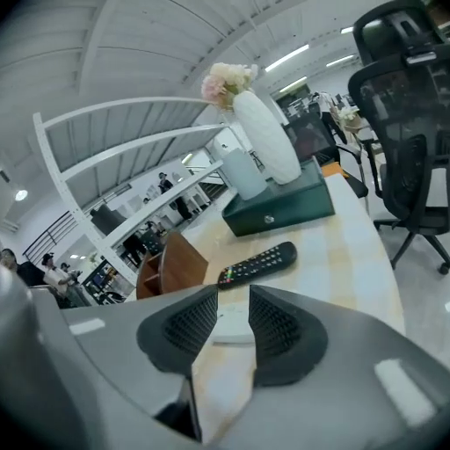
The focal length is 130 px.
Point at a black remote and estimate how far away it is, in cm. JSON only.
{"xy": [258, 263], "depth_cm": 20.9}
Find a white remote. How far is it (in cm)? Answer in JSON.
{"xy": [235, 327], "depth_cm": 13.8}
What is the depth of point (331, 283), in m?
0.131
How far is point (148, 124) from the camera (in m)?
1.133
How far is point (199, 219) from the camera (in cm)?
144.3
